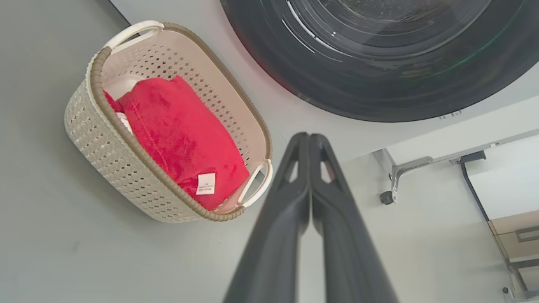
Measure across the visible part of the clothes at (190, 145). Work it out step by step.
Physical span: about 20.0 cm
Endpoints: (137, 83), (232, 194)
Apparent span = sqrt((232 - 137)^2 + (194 - 83)^2) = 146 px
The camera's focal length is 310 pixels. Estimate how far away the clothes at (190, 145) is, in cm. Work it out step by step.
Distance from the camera = focal length * physical span / apparent span = 310 * 20.0 / 146 = 42.5 cm
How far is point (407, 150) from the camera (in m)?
1.319
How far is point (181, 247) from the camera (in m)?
0.507
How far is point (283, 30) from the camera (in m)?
0.465
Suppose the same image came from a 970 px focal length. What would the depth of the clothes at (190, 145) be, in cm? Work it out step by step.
Distance from the camera = focal length * physical span / apparent span = 970 * 20.0 / 146 = 132.9 cm
